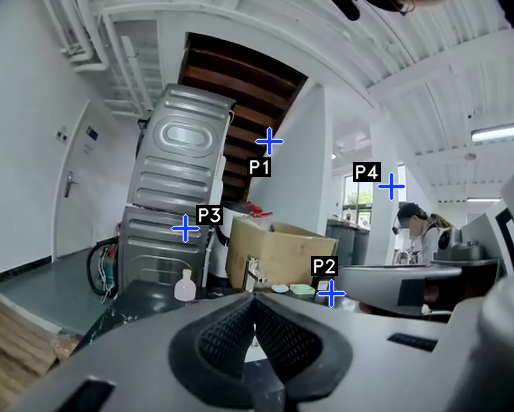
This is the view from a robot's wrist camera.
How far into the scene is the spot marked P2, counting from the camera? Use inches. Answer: 28.1in
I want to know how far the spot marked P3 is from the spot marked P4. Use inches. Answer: 75.8in
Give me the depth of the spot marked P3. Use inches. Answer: 31.4in
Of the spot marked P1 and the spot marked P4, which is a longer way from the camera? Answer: the spot marked P1
